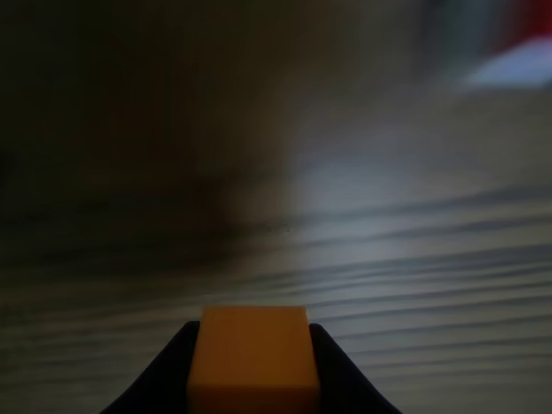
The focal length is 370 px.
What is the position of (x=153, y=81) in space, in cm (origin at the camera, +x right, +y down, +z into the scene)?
(-3.7, -3.8, 11.1)

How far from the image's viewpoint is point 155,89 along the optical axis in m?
0.112

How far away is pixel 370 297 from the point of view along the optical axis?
14.3cm

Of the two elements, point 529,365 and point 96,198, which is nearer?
point 96,198

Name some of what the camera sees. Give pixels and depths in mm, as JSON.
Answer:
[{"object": "orange cube", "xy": [247, 343], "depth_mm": 79}]

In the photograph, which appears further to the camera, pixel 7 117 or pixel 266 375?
pixel 7 117

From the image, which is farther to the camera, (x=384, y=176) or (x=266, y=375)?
(x=384, y=176)

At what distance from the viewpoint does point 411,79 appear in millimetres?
124

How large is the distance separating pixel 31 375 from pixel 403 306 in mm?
142

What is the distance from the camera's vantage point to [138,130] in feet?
0.374

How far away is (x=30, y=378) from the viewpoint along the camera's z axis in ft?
0.427

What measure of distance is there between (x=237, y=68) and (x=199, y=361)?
0.084m

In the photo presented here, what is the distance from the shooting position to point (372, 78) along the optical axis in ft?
0.399

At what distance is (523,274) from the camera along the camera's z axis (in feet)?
0.495

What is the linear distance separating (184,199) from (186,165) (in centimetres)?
1.2

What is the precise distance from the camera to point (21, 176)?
112 millimetres

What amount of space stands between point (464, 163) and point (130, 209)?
0.379 feet

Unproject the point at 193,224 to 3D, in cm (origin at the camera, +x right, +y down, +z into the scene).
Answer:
(-2.8, 0.6, 12.5)
